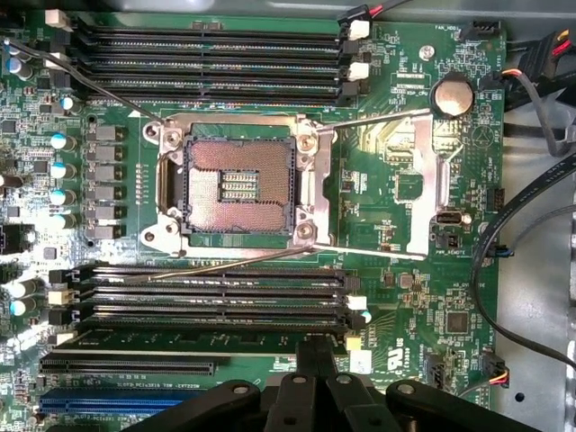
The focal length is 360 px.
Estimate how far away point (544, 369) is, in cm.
20.9
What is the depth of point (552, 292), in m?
0.209
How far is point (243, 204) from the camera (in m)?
0.188
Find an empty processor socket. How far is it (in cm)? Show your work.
Location: (235, 183)
Opposite edges: (184, 184), (294, 186)
Apparent span = sqrt((294 - 184)^2 + (186 - 184)^2) = 110 px
True span ≈ 5.8 cm
Distance from the camera = focal length * true span / apparent span = 360 * 5.8 / 110 = 19.0 cm
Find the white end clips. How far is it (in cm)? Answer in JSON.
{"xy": [358, 304], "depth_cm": 17.4}
